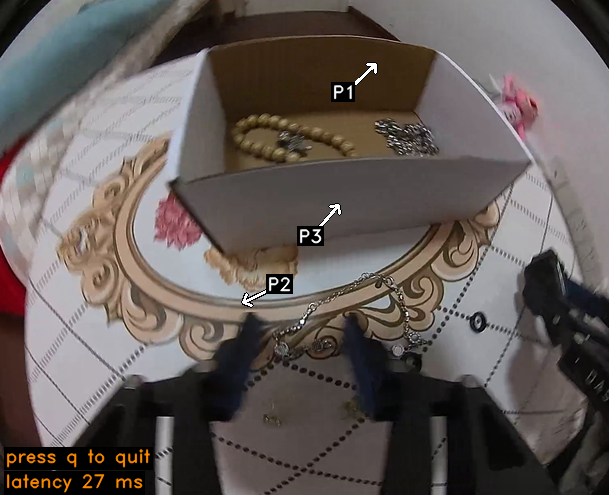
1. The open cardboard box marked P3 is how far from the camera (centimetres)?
approximately 10.7cm
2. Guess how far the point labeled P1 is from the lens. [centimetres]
approximately 14.3cm
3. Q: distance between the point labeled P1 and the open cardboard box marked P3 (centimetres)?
approximately 12.9cm
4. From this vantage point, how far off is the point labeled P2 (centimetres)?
approximately 12.9cm
